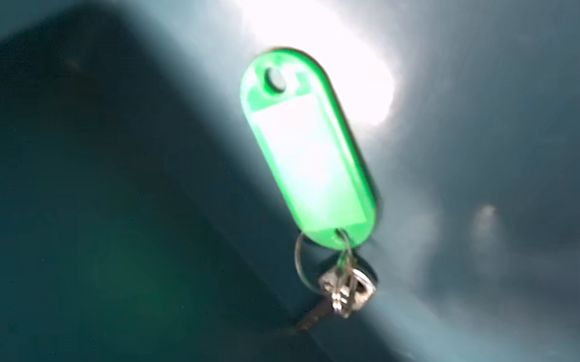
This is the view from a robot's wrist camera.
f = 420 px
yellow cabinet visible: false
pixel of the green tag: (x=311, y=150)
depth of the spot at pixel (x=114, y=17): 122 mm
